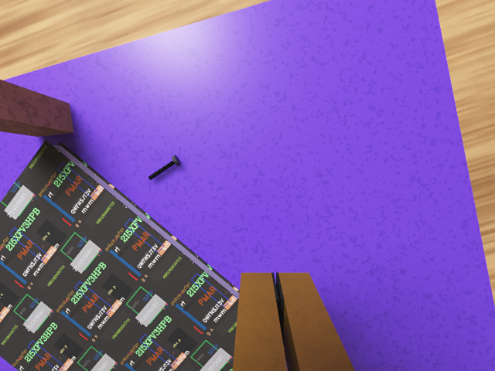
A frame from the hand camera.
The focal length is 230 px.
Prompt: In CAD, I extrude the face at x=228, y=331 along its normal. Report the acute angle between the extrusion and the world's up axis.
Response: 0°

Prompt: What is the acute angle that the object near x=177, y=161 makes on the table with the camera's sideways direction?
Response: 33°

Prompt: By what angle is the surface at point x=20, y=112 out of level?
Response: 90°

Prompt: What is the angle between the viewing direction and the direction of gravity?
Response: 5°

